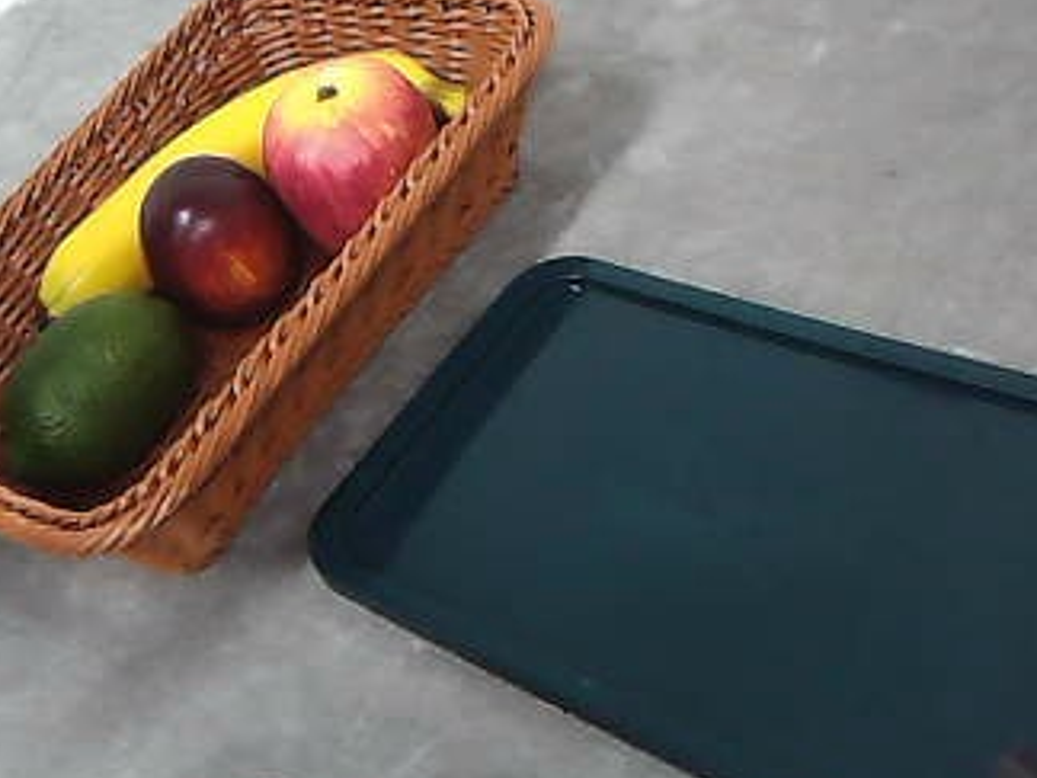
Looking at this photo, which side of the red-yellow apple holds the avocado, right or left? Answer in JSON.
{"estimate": "left"}
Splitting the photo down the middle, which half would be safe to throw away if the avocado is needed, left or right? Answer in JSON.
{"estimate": "right"}
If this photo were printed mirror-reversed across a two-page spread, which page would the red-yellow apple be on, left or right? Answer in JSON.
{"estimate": "right"}
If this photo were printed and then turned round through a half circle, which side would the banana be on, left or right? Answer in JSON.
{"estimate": "right"}
